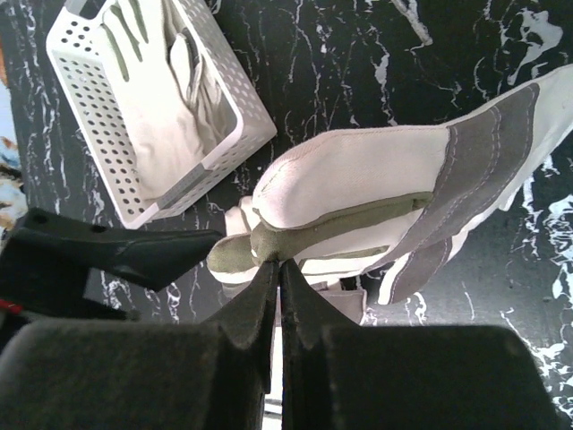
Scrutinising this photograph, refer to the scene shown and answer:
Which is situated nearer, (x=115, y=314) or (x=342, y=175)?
(x=342, y=175)

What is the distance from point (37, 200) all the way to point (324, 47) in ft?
2.04

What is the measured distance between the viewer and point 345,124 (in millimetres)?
362

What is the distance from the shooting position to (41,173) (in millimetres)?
655

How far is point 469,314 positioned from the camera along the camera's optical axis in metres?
0.32

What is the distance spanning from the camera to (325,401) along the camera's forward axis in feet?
0.10

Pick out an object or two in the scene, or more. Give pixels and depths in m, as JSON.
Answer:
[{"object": "stored glove", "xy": [152, 98], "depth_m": 0.430}, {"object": "carried glove", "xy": [376, 197], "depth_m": 0.139}]

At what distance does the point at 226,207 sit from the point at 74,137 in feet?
1.13

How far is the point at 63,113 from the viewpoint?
1.978ft

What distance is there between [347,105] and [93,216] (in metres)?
0.47

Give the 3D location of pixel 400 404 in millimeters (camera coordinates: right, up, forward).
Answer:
(9, -15, 29)

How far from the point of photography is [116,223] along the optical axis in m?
0.56

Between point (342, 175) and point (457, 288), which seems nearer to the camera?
point (342, 175)

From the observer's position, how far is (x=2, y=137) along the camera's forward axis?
2.390 feet

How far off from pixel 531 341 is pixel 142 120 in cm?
47.9

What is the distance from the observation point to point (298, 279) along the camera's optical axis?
0.377 ft

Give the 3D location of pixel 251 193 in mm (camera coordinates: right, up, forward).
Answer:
(-43, 31, 426)

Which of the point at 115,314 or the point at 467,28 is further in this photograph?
the point at 467,28
